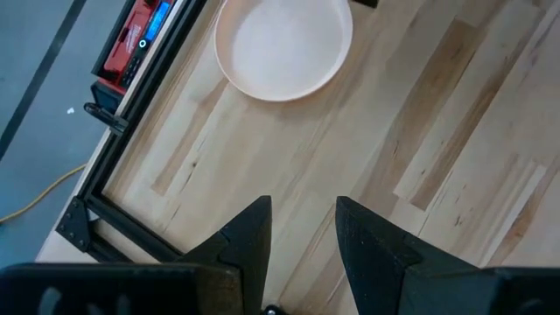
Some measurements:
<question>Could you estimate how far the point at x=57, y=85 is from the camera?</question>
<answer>About 149.9 cm.</answer>
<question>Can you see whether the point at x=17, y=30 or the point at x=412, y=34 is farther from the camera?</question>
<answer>The point at x=17, y=30.</answer>
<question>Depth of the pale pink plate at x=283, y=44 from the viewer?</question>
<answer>About 39.3 cm.</answer>
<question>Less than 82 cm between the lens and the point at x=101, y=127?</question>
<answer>No.</answer>
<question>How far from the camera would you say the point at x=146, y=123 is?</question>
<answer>About 42.5 cm.</answer>
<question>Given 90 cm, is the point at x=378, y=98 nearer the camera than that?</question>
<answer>Yes.</answer>
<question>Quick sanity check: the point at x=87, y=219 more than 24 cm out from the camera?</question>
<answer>Yes.</answer>
